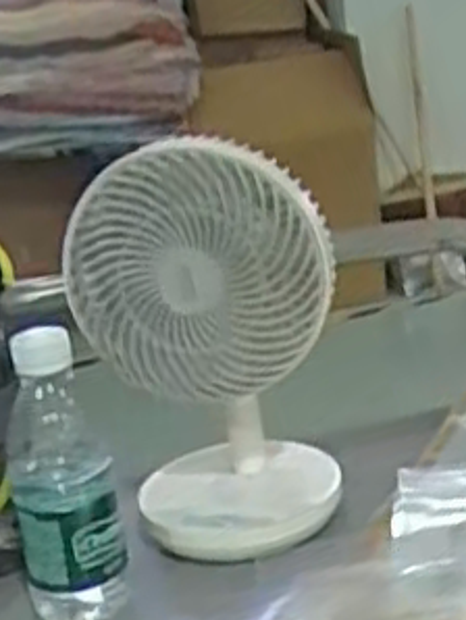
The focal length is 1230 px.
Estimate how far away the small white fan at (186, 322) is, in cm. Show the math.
Opposite edges: (154, 141), (295, 545)
Physical span ≈ 26.5 cm
Span in pixels = √((295 - 154)² + (545 - 141)²) = 428 px
Depth = focal length · physical span / span in pixels = 1230 · 26.5 / 428 = 76.2 cm
